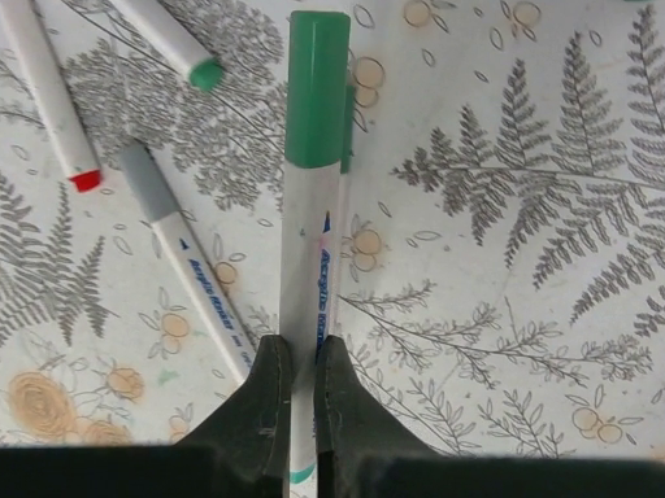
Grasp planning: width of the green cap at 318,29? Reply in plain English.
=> Just about 0.011 m.
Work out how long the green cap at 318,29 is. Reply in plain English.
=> Around 0.030 m long.
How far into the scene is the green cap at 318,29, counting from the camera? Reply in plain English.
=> 0.108 m.
